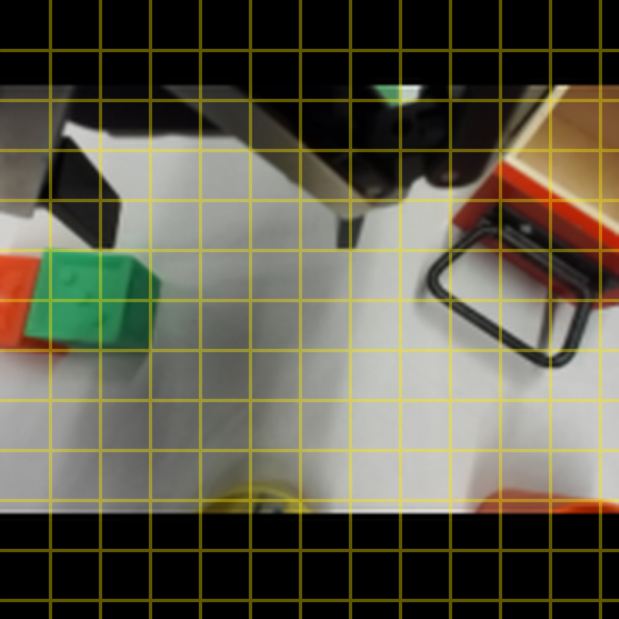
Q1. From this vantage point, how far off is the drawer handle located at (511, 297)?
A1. 298 mm

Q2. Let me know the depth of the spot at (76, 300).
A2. 238 mm

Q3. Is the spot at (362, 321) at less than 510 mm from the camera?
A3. Yep

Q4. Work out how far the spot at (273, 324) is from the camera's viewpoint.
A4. 291 mm

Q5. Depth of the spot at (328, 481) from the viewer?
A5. 272 mm

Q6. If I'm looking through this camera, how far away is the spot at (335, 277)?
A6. 299 mm

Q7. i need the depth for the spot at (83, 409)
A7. 277 mm

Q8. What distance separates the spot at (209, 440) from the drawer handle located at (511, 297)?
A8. 234 mm

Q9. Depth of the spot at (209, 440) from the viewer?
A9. 275 mm

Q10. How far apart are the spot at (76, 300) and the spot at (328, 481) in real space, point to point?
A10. 191 mm

